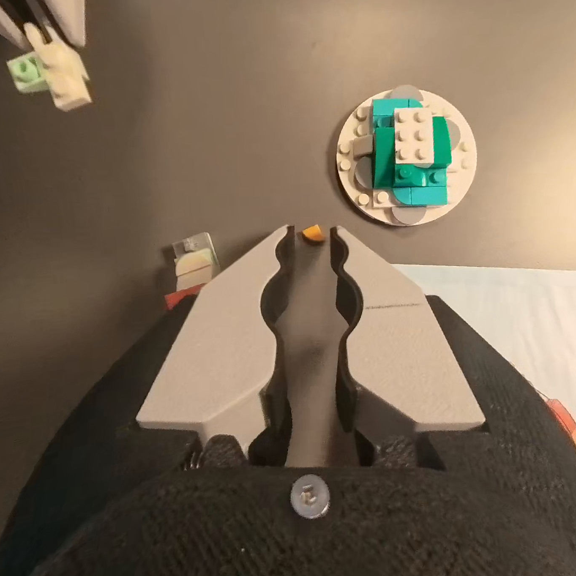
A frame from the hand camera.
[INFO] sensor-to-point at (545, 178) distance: 14.5cm.
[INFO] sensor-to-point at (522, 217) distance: 14.7cm.
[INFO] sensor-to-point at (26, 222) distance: 17.4cm.
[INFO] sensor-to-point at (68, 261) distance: 17.2cm.
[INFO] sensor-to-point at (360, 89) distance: 15.3cm.
